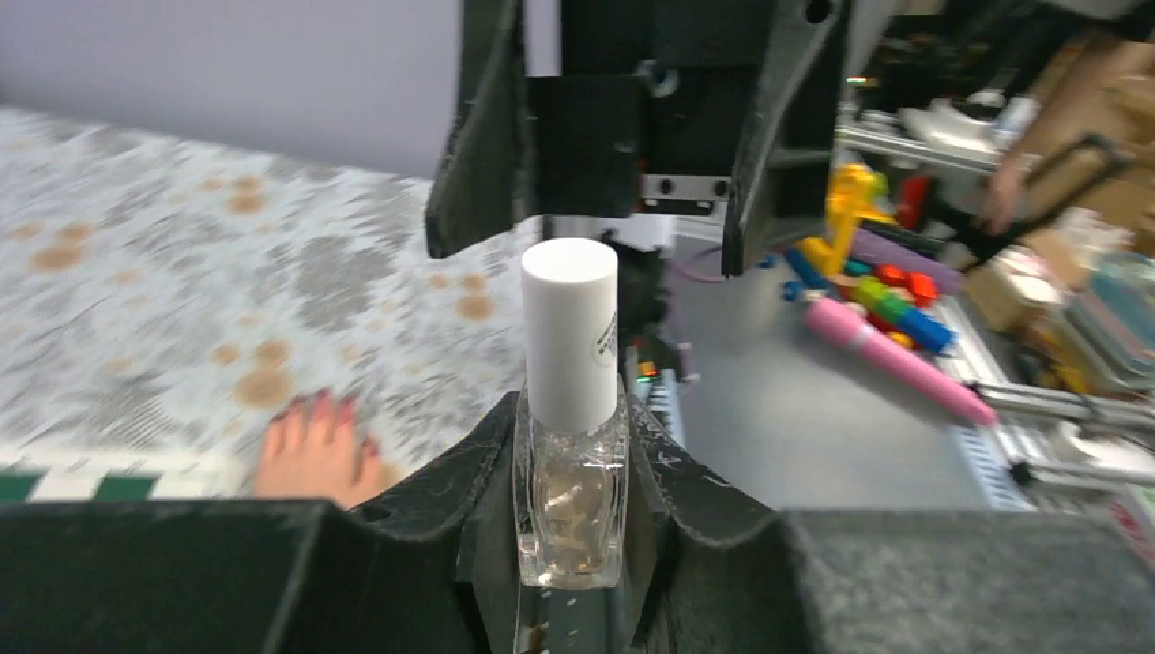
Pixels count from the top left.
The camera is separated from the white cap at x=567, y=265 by 9 cm.
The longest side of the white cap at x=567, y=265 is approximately 3 cm.
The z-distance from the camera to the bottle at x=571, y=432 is 11 cm.
